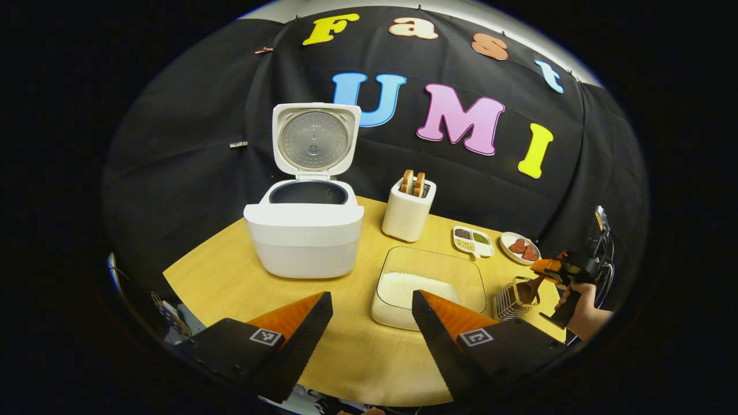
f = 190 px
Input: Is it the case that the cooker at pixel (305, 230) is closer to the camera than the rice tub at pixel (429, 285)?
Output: yep
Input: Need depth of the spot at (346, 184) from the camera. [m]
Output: 0.524 metres, roughly.
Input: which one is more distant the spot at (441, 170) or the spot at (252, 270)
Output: The spot at (441, 170), I'd say.
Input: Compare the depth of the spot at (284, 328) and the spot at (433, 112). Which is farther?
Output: The spot at (433, 112), by depth.
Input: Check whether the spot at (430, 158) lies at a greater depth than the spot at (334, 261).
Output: yep
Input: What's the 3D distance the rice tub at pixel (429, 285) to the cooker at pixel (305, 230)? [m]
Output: It's about 0.301 metres.
